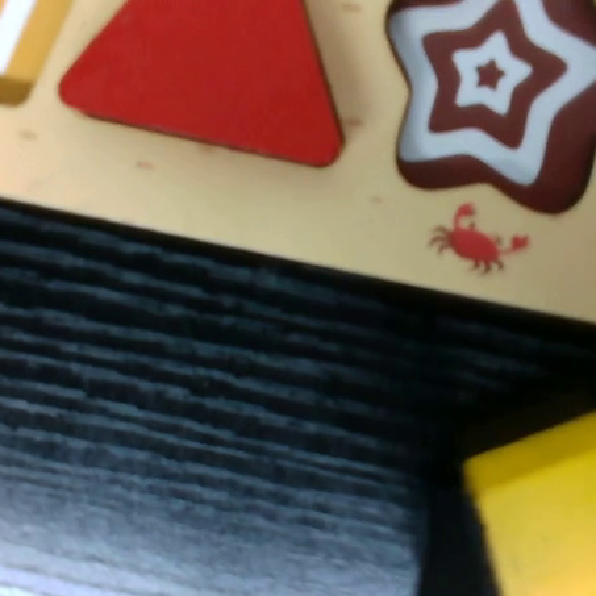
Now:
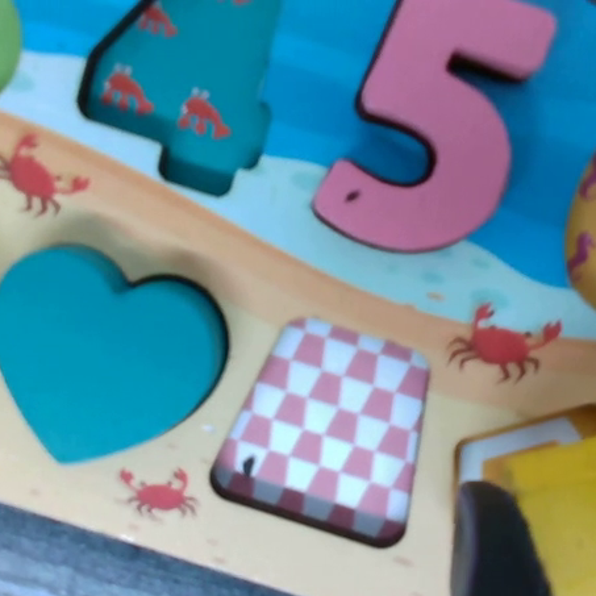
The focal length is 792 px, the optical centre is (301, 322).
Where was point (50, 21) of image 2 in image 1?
out of view
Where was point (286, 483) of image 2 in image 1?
out of view
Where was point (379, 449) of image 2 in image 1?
out of view
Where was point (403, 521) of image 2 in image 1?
out of view
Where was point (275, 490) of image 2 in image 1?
out of view
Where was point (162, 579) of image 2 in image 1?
out of view
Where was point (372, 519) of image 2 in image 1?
out of view
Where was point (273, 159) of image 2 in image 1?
out of view
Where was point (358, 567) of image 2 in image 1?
out of view
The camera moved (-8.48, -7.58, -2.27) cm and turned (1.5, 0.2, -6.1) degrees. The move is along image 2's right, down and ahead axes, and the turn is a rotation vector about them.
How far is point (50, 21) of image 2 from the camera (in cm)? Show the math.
In image 1: out of view, so can't triangulate
Depth by eye: about 11.9 cm
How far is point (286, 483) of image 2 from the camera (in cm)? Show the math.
In image 1: out of view, so can't triangulate
Depth by eye: about 13.1 cm
